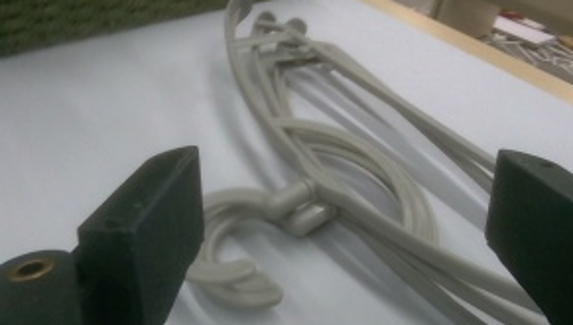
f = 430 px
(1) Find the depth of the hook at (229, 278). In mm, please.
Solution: About 203 millimetres.
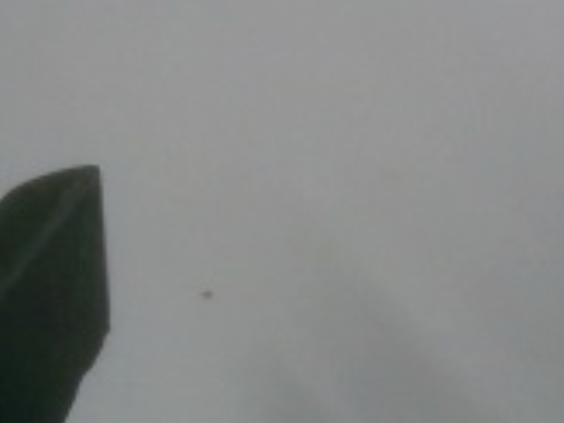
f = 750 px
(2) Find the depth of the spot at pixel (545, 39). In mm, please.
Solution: About 251 millimetres.
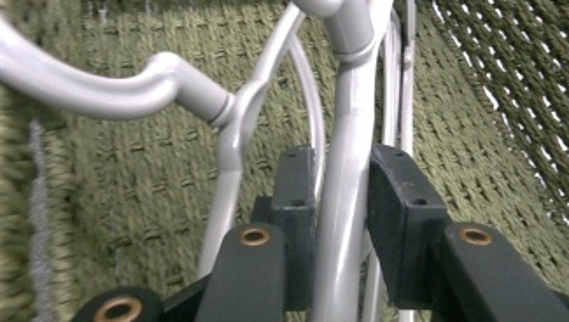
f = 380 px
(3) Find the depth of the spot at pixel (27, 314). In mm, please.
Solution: About 65 millimetres.
